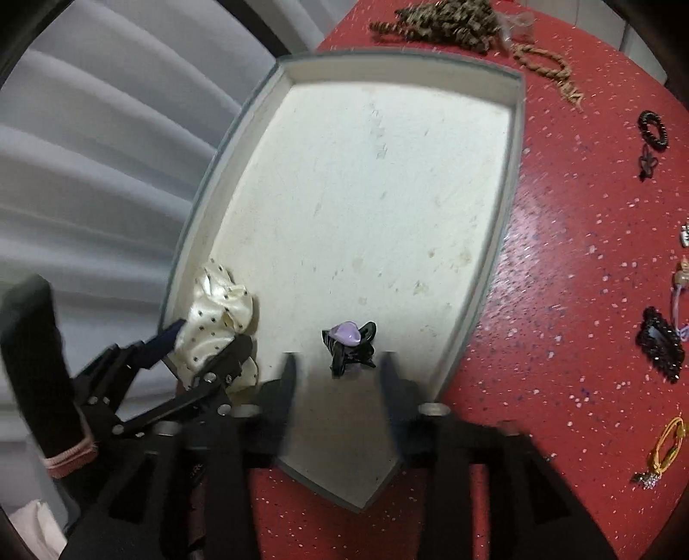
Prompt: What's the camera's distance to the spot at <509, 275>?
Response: It's roughly 12.9 centimeters from the lens.

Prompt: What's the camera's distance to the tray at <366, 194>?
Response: It's roughly 16.1 centimeters from the lens.

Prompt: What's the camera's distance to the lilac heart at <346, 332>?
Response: It's roughly 14.0 centimeters from the lens.

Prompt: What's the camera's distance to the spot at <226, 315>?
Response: It's roughly 16.0 centimeters from the lens.

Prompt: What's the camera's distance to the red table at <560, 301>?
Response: It's roughly 11.4 centimeters from the lens.

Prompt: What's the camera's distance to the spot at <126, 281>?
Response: It's roughly 29.3 centimeters from the lens.

